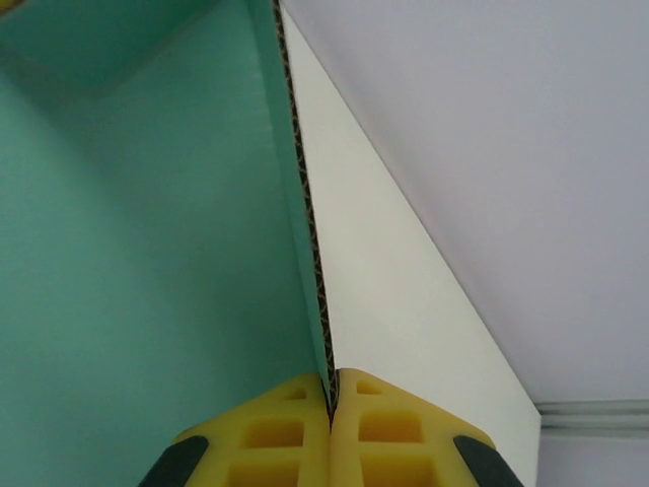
Prompt: Camera-to-point at (x=429, y=116) range?
Response: Approximately 43.8 cm

Prompt: How far are the point at (x=394, y=37) and the point at (x=434, y=17) from each other?
Response: Approximately 4.3 cm

Prompt: Report the depth value at the point at (x=394, y=37).
Response: Approximately 41.1 cm

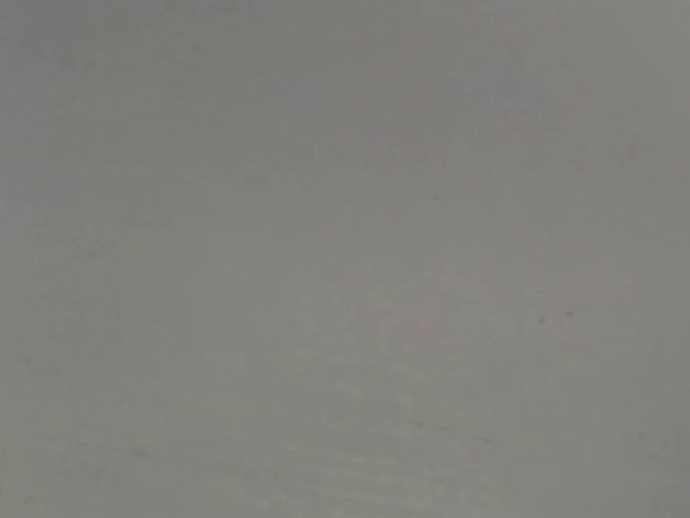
Prompt: Camera-to-point at (x=45, y=11) range?
Response: Approximately 18.0 cm

Prompt: How far are the point at (x=686, y=72) and the point at (x=197, y=261) from each other?
Response: Approximately 11.6 cm

Prompt: Report the depth value at the point at (x=345, y=408).
Response: Approximately 19.0 cm

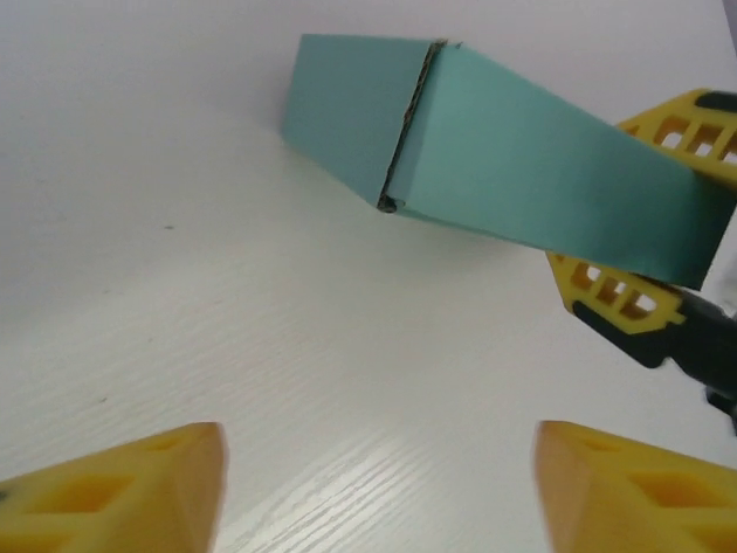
Prompt: Camera-to-point at (x=42, y=428) range?
Response: Approximately 13.9 cm

Prompt: How far are the point at (x=476, y=456) and the point at (x=276, y=71) from each other?
Response: Approximately 20.8 cm

Prompt: Report the depth value at the point at (x=476, y=456).
Response: Approximately 23.5 cm

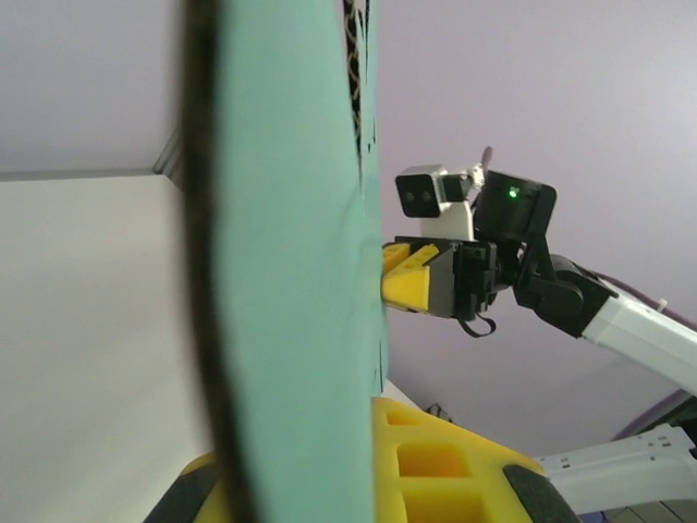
Prompt: Camera-to-point at (x=71, y=300) range?
Response: Approximately 49.3 cm

Prompt: How far are the point at (x=76, y=242) and the point at (x=162, y=99) from each other?
Response: Approximately 30.2 cm

Prompt: Report the depth value at the point at (x=95, y=59).
Response: Approximately 57.7 cm

